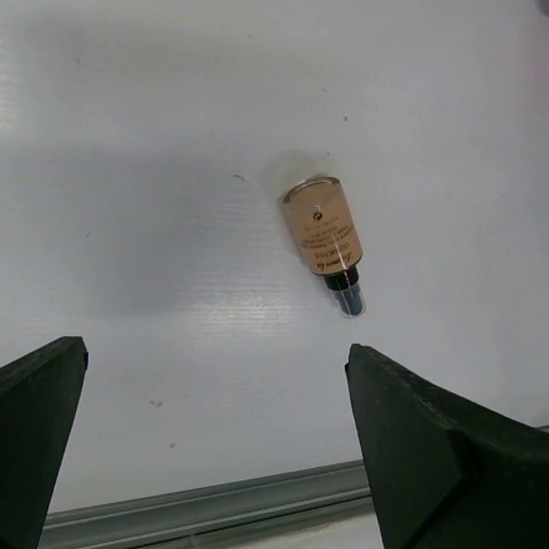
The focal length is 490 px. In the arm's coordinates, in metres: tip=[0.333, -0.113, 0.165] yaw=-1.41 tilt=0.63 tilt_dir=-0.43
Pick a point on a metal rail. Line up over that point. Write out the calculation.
Metal rail: pixel (208, 511)
Spot straight below the gripper: (125, 235)
Gap right in the image ≈ 0.051 m
Gap up in the image ≈ -0.237 m
Image right, in the arm's axes = (cos(yaw), sin(yaw)) = (cos(-1.41), sin(-1.41)) = (0.160, -0.987)
Image up, in the arm's axes = (-sin(yaw), cos(yaw)) = (0.987, 0.160)
Move = gap right · image right + gap up · image up = 0.051 · (0.160, -0.987) + (-0.237) · (0.987, 0.160) = (-0.226, -0.088) m
New position = tip + move = (0.333, -0.113) + (-0.226, -0.088) = (0.107, -0.201) m
Distance to move = √((-0.226)² + (-0.088)²) = 0.243 m
Already lined up (within 0.02 m)? 0.243 ≥ 0.02, so no
